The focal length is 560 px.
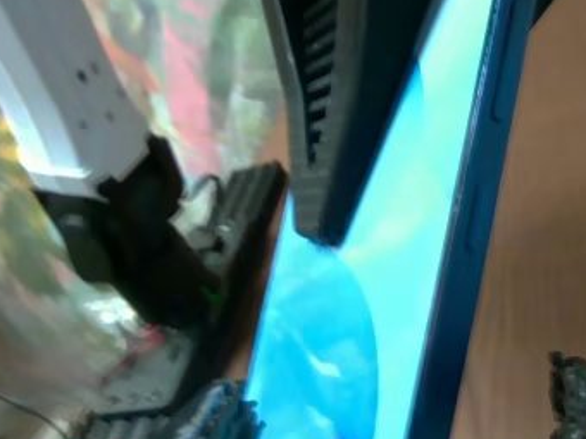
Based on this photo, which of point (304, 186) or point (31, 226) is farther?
point (31, 226)

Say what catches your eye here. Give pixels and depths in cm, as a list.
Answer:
- phone (411, 236): 8.9 cm

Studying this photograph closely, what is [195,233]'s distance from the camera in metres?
0.542

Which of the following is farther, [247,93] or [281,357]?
[247,93]

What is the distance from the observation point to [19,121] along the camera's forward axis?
0.339 m

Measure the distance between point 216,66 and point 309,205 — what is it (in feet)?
3.007

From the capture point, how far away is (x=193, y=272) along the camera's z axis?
0.445 m

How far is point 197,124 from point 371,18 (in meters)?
1.007

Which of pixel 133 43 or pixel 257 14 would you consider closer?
pixel 257 14

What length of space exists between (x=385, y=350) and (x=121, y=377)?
15.05 inches

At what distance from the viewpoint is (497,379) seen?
316 mm

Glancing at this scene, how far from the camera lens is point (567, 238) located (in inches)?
14.61

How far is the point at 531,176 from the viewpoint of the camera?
0.439 m

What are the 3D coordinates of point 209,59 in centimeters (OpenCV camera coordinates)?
(-13.8, -27.2, 97.9)

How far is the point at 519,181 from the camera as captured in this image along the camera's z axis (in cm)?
44.2

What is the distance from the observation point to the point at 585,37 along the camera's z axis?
576 mm

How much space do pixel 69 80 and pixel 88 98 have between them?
0.016 m

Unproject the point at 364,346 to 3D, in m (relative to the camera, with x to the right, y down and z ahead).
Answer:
(0.012, 0.022, 0.094)
